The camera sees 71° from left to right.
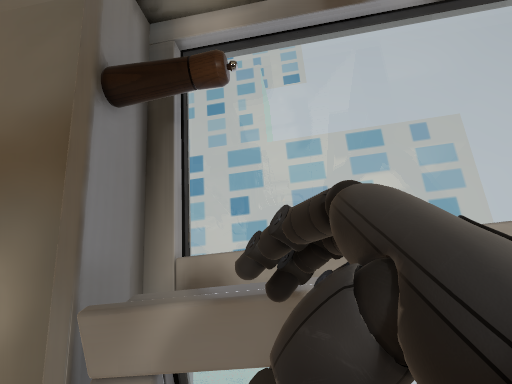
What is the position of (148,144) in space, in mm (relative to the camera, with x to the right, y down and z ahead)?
(-176, -78, 589)

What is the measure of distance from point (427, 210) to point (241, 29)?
24.70 inches

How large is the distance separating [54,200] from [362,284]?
49.7cm

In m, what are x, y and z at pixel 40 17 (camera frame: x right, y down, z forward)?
(-0.363, -0.294, 0.606)

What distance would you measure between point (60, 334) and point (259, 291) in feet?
0.71

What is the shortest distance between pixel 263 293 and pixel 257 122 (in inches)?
906.70

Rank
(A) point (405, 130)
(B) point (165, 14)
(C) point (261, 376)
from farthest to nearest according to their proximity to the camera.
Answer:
(A) point (405, 130) → (B) point (165, 14) → (C) point (261, 376)

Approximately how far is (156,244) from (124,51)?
30.2cm

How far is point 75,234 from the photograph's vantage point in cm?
39.4

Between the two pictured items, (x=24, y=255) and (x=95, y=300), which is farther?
(x=24, y=255)

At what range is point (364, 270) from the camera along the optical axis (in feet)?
0.29

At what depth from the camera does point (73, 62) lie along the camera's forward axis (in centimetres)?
56.0

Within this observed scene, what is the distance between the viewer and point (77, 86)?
1.518 ft

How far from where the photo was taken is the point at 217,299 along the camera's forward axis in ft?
0.97

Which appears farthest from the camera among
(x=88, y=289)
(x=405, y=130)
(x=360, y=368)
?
(x=405, y=130)

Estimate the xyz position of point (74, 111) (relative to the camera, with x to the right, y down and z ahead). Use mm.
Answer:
(-227, -101, 450)

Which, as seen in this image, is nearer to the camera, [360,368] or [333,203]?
[360,368]

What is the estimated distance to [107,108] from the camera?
484mm

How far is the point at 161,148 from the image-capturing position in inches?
22.91

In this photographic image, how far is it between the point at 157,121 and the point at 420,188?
1582.7 cm

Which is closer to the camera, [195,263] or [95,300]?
[95,300]

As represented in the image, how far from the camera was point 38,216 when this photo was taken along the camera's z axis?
48.0 centimetres

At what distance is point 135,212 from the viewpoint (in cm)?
52.4
